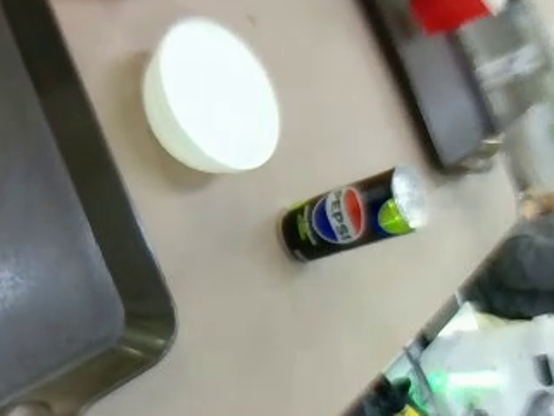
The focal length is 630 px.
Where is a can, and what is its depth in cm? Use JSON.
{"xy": [380, 206], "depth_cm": 43.3}
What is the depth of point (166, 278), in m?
0.416
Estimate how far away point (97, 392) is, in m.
0.344
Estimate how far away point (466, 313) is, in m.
1.026
